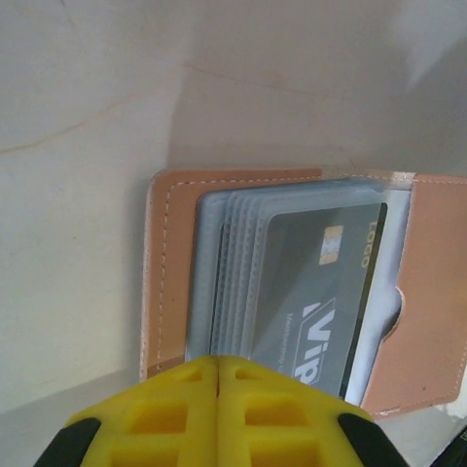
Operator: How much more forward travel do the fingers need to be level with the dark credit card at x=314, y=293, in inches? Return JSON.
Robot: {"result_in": 0.6}
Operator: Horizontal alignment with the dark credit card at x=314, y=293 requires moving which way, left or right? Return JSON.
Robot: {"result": "right"}
